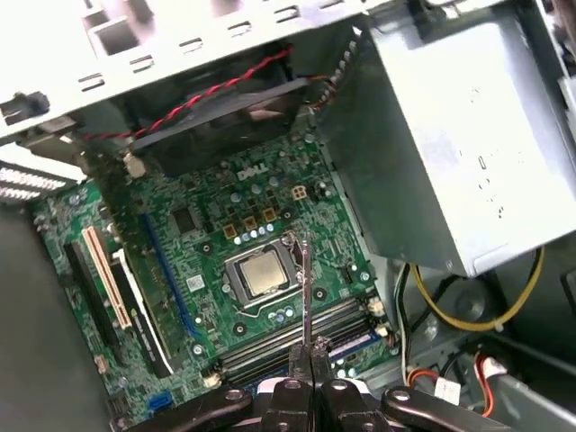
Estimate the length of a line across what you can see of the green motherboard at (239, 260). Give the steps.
Real size ≈ 24.8 cm
Edges: (69, 298), (356, 234)
Size in pixels = √((356 - 69)² + (298 - 234)²) = 294 px
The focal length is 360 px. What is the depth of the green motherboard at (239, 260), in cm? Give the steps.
Distance = focal length × real size / size in pixels = 360 × 24.8 / 294 = 30.4 cm
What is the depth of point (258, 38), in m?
0.15
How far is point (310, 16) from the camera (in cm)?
15.9
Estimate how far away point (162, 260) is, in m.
0.29
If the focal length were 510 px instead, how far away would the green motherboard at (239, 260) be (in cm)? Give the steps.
Distance = focal length × real size / size in pixels = 510 × 24.8 / 294 = 43.0 cm
